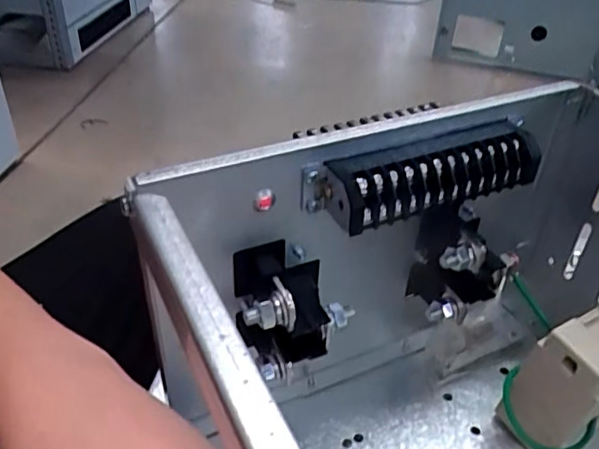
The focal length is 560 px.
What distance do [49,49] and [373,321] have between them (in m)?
2.012

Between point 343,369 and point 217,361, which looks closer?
point 217,361

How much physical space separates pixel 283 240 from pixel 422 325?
14.8 cm

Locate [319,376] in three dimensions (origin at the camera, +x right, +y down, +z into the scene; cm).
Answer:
(1.2, 9.3, 34.3)

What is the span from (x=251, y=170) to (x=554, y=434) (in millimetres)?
204

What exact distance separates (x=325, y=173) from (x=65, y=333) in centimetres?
14.8

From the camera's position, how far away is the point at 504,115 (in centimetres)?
29.4

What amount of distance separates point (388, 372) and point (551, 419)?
0.327 feet

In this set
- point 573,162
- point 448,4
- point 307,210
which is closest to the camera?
point 307,210

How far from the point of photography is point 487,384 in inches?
13.58

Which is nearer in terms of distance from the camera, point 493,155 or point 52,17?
point 493,155

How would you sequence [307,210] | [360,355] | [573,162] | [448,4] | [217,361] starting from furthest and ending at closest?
1. [448,4]
2. [360,355]
3. [573,162]
4. [307,210]
5. [217,361]

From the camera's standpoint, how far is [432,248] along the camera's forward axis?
1.061 feet

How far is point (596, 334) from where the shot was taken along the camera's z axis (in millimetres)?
277

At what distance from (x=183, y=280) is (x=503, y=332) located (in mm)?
274

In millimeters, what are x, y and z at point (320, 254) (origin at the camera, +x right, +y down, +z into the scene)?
(11, 15, 285)

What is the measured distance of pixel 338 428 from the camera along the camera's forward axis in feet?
1.039

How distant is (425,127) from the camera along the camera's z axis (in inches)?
10.52

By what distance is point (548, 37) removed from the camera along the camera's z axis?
2097 millimetres

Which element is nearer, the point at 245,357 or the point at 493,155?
the point at 245,357

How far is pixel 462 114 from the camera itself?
0.907 feet

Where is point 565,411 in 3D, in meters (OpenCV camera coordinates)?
(0.131, 0.092, 0.277)

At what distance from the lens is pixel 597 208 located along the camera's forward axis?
313 millimetres
